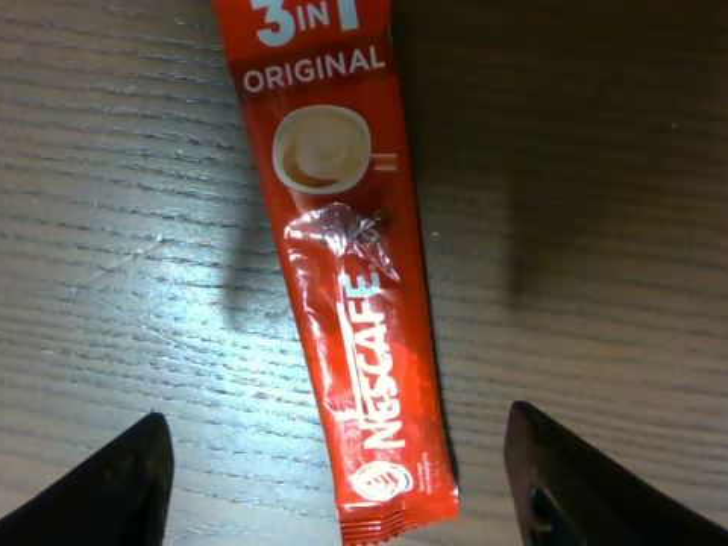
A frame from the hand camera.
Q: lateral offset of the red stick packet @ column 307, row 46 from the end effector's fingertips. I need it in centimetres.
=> 0.4 cm to the left
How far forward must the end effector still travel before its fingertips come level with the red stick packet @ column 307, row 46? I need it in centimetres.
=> 2.3 cm
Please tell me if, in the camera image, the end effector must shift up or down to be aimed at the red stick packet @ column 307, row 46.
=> Up
